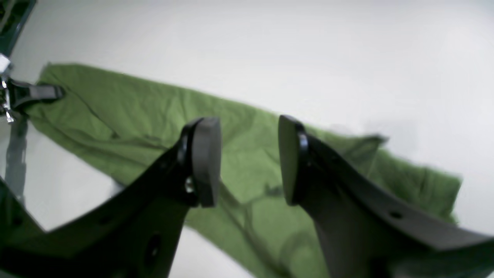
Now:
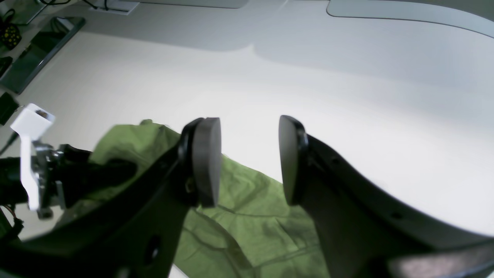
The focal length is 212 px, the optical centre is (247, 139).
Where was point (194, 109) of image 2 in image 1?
[170, 43]
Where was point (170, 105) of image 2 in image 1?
[144, 44]
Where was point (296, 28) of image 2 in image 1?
out of view
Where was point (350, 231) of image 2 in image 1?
on the gripper
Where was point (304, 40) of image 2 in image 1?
out of view
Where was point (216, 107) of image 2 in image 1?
[194, 37]
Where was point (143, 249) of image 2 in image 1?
on the gripper
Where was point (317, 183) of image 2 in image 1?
on the gripper
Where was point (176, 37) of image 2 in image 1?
out of view
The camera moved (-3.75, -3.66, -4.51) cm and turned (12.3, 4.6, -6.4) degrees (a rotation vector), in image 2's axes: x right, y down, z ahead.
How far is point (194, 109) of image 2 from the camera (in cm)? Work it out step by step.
Match in image 1: (170, 43)
Lens distortion: small
Corrected for the turn = (170, 43) rotated by (-12.3, -4.6, 6.4) degrees = (165, 83)
Disparity in x = 165 − 194 = -29 px
Pixels from centre = 165 − 247 = -82 px
Depth = (focal length × move right − pixels from centre × move ahead) / disparity = (212 × (-3.75) − (-82) × (-4.51)) / (-29) = (-795 − 369.82) / (-29) = -1164.82 / (-29) = 40.2 cm
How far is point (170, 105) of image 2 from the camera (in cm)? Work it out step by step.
Match in image 1: (144, 44)
Lens distortion: small
Corrected for the turn = (144, 44) rotated by (-12.3, -4.6, 6.4) degrees = (139, 81)
Disparity in x = 139 − 170 = -31 px
Pixels from centre = 139 − 247 = -108 px
Depth = (focal length × move right − pixels from centre × move ahead) / disparity = (212 × (-3.75) − (-108) × (-4.51)) / (-31) = (-795 − 487.08) / (-31) = -1282.08 / (-31) = 41.4 cm
